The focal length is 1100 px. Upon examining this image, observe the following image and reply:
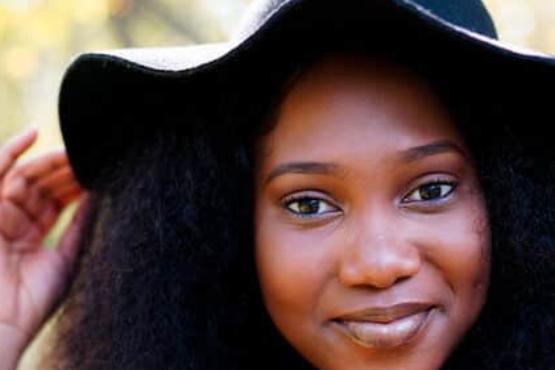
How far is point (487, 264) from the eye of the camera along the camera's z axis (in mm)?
1511

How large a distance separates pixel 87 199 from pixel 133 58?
0.35m

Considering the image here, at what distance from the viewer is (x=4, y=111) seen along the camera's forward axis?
907 cm

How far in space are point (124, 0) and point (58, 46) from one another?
529mm

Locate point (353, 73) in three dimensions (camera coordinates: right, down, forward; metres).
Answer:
(0.10, -0.15, 1.49)

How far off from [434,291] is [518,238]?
142 millimetres

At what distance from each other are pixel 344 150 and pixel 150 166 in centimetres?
37

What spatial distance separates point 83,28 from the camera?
6773 millimetres

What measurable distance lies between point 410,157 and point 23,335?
2.34 ft

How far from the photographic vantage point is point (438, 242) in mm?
1440

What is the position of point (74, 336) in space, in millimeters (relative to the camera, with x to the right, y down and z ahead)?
(-333, 248, 1772)

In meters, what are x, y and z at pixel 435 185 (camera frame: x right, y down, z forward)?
(0.21, 0.00, 1.49)

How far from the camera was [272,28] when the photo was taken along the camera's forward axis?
146cm

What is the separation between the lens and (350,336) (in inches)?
57.2

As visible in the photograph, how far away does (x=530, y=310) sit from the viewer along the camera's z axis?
153 cm

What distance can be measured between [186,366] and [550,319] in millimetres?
542

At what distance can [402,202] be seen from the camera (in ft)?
4.79

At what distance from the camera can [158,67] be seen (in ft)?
5.14
